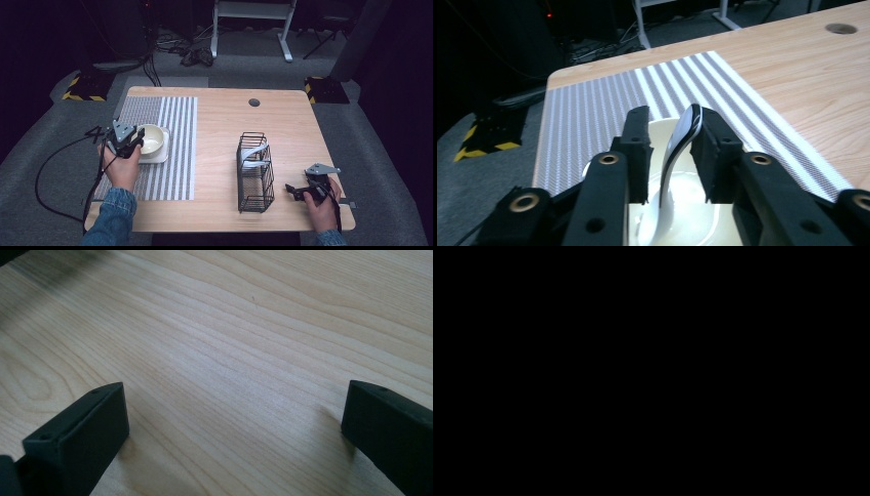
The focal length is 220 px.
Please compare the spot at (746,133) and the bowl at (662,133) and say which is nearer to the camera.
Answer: the bowl at (662,133)
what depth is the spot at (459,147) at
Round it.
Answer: 1.24 m
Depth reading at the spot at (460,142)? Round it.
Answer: 1.26 m
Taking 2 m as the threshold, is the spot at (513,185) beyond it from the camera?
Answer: no
